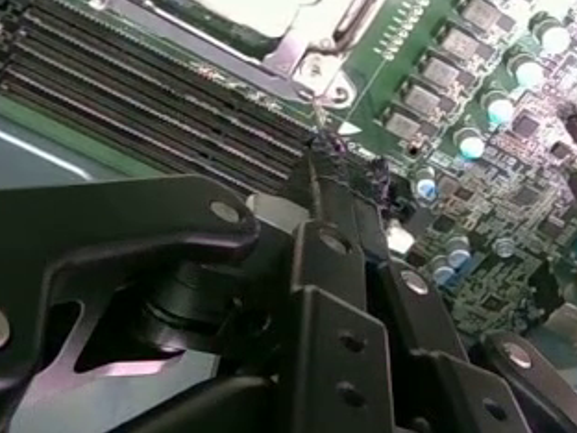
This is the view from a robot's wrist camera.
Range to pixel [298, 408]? approx. 7.6 cm
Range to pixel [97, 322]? approx. 10.6 cm
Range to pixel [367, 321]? approx. 9.8 cm
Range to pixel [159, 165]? approx. 25.4 cm
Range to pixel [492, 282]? approx. 27.7 cm
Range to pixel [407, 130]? approx. 23.7 cm
